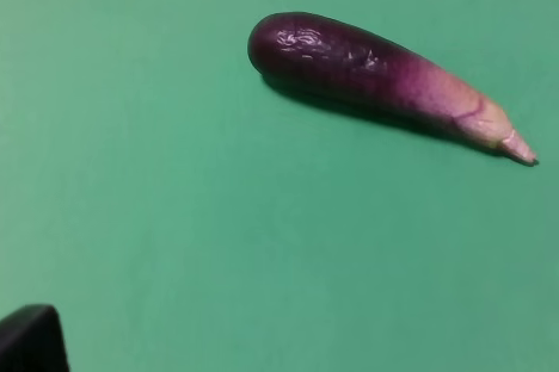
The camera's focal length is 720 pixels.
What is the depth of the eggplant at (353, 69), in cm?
41.3
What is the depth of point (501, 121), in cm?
39.9
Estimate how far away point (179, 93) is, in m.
0.453
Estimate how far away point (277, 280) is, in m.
0.384
